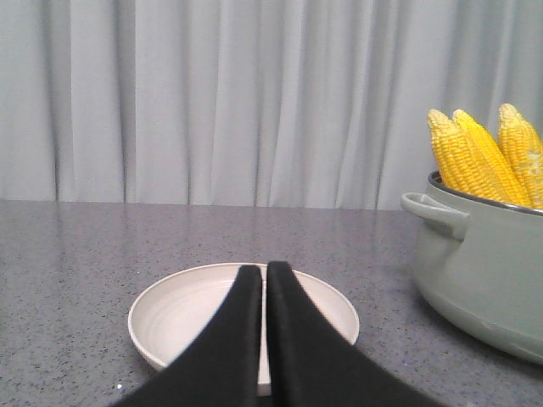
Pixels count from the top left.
Which is at a greater distance from the camera, the spot at column 441, row 203 or the spot at column 142, row 282? -> the spot at column 142, row 282
Which is at a greater distance from the camera, the spot at column 151, row 69 or the white plate located at column 196, row 296? -> the spot at column 151, row 69
Which is at a greater distance from the camera, the spot at column 509, row 387 or the spot at column 33, row 105? -> the spot at column 33, row 105
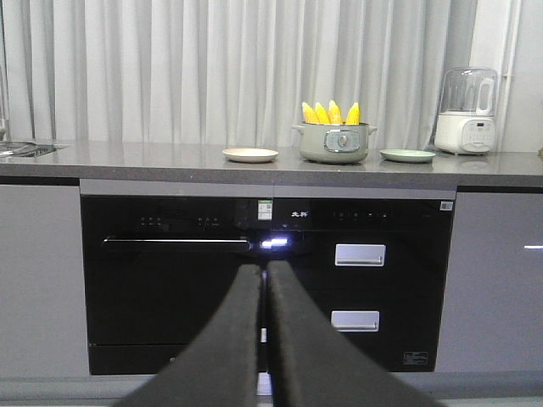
Which is at a greater distance from the camera, the grey countertop located at column 271, row 166 or the green plate located at column 406, row 155? -> the green plate
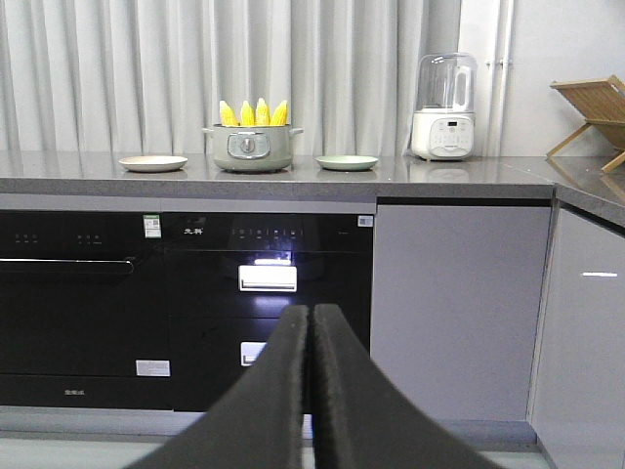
Which is at a greater distance from the camera, the pot located at column 252, row 148 or the wooden rack located at column 590, row 108? -> the wooden rack
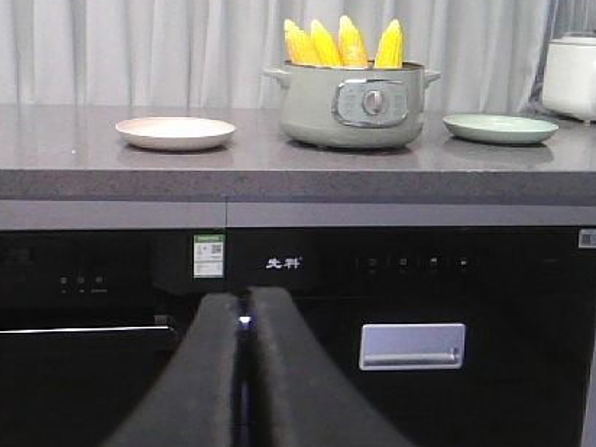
Which is at a greater distance from the camera, the spot at column 486, row 340 or the spot at column 16, row 337? -> the spot at column 486, row 340
